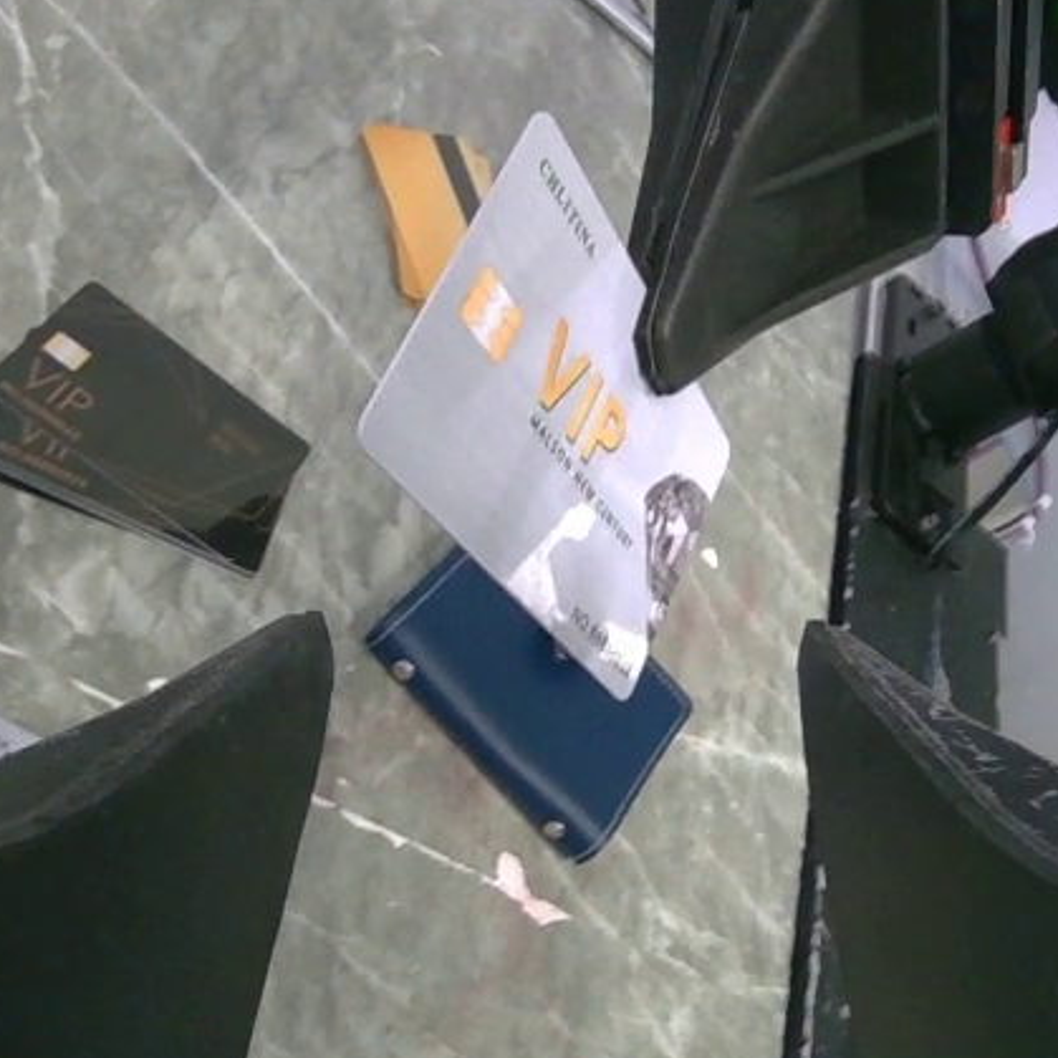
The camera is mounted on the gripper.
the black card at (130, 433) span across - 9 cm
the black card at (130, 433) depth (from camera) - 33 cm
